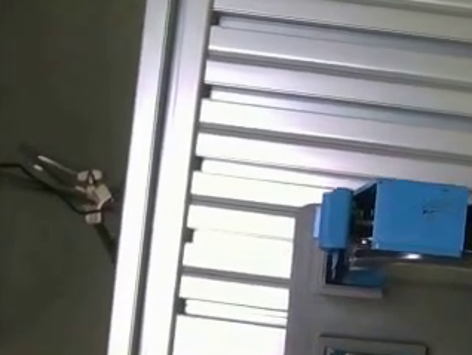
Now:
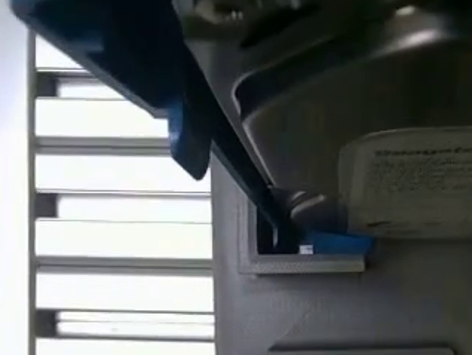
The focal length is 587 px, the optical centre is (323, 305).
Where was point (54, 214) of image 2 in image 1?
[192, 240]
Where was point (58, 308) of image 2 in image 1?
[190, 297]
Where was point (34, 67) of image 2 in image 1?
[194, 152]
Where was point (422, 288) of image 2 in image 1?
[412, 309]
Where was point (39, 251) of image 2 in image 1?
[184, 262]
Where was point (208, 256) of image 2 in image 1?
[288, 277]
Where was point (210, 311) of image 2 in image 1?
[285, 309]
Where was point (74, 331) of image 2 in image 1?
[200, 313]
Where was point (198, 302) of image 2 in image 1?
[278, 303]
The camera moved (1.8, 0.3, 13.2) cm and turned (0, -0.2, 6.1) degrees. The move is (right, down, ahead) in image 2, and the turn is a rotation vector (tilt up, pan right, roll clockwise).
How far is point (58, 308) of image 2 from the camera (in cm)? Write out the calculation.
In image 1: (190, 297)
Lens distortion: small
Without the rotation = (190, 297) rotated by (0, 0.2, -6.1) degrees = (192, 311)
Disparity in x = 192 - 58 = 134 px
Pixels from centre = 192 - 323 = -131 px
Depth = (focal length * move right - pixels from centre * move ahead) / disparity = (587 * 1.8 - (-131) * 13.2) / 134 = (1056.6 - (-1729.2)) / 134 = 2785.8 / 134 = 20.8 cm
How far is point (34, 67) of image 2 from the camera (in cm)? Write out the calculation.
In image 1: (194, 152)
Lens distortion: small
Without the rotation = (194, 152) rotated by (0, 0.2, -6.1) degrees = (181, 167)
Disparity in x = 181 - 34 = 147 px
Pixels from centre = 181 - 323 = -142 px
Depth = (focal length * move right - pixels from centre * move ahead) / disparity = (587 * 1.8 - (-142) * 13.2) / 147 = (1056.6 - (-1874.4)) / 147 = 2931 / 147 = 19.9 cm
